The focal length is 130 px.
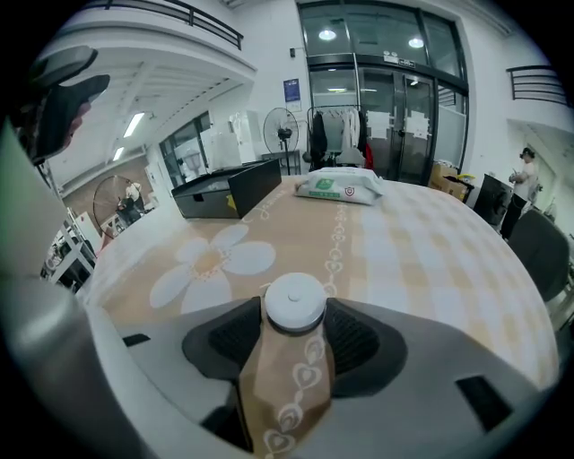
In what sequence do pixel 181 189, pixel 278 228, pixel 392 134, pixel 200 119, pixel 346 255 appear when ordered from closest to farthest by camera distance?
pixel 346 255
pixel 278 228
pixel 181 189
pixel 392 134
pixel 200 119

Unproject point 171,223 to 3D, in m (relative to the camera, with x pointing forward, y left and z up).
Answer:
(0.308, 0.329, 0.025)

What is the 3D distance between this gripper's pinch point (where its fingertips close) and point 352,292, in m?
0.069

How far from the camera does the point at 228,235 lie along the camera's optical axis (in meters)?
0.224

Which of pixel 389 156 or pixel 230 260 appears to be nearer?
pixel 230 260

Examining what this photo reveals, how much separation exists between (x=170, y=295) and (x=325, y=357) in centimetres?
18.6

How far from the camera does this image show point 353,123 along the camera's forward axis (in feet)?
5.766

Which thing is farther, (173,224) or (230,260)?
(173,224)

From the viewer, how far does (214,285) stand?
0.143 m

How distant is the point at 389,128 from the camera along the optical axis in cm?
197.7

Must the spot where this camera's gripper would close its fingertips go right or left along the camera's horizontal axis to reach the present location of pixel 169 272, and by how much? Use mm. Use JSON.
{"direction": "left", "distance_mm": 176}

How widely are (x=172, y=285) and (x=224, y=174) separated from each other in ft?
1.095

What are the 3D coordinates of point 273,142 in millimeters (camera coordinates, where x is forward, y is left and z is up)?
(2497, 353, 1853)

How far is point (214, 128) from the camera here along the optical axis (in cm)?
226.9

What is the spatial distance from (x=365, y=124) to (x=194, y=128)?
4568 millimetres

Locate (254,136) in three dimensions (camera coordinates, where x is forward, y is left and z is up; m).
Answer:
(2.383, 0.731, 1.954)

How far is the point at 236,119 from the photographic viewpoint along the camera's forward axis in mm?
2157

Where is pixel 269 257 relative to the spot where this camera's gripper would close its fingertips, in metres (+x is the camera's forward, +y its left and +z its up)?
(0.065, 0.020, 0.021)

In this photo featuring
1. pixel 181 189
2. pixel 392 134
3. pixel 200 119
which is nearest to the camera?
pixel 181 189

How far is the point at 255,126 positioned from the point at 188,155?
2712 mm

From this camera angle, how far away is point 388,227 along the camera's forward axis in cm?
19.3

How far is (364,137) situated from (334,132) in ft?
2.182

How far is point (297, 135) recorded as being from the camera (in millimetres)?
2329

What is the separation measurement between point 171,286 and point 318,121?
2.939m

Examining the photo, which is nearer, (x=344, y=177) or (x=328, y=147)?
(x=344, y=177)

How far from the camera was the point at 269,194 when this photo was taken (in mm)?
366
